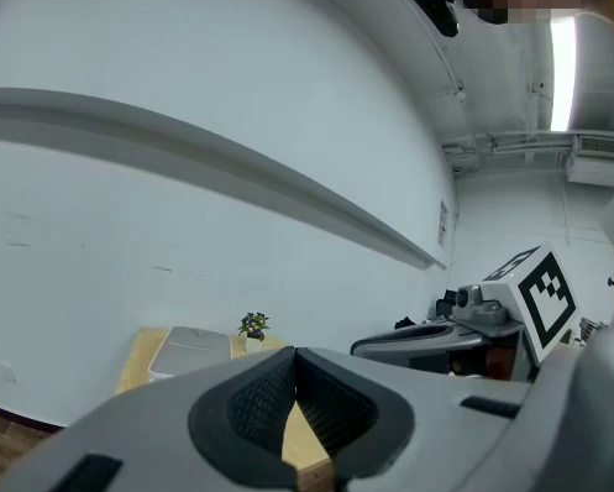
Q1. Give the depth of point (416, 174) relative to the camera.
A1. 1.483 m

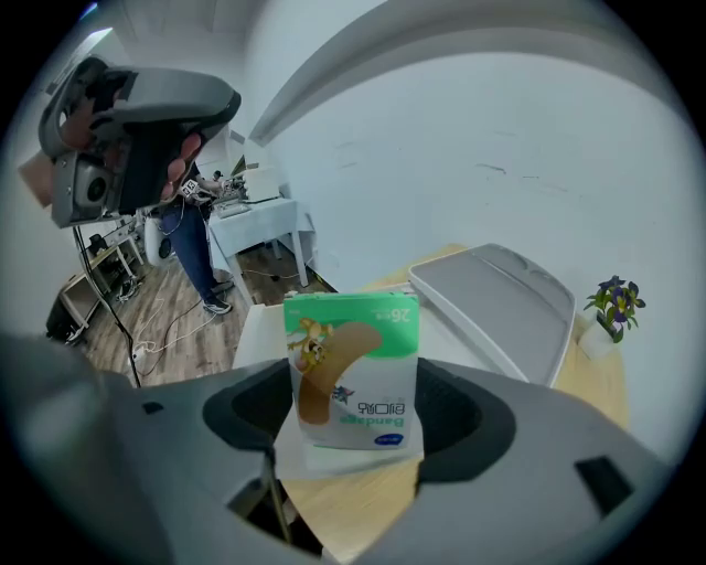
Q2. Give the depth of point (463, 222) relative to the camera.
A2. 0.419 m

